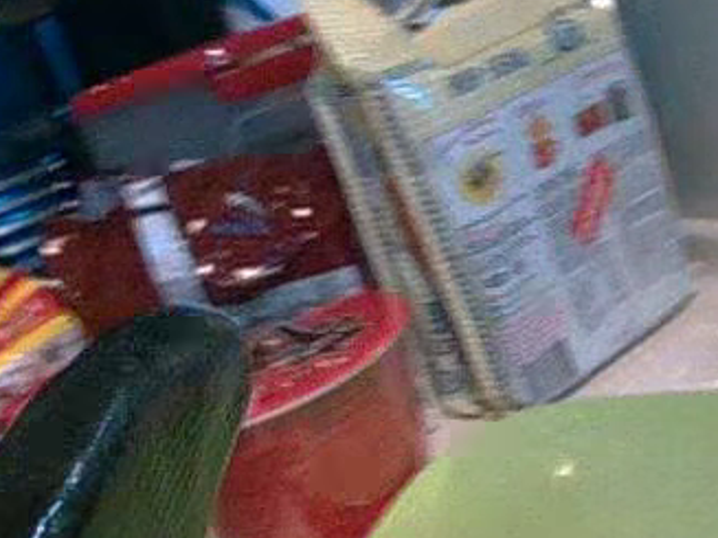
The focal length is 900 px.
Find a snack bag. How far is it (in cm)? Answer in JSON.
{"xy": [486, 121], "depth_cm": 40.1}
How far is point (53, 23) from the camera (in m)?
0.52
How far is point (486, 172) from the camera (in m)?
0.40
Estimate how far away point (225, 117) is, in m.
0.50
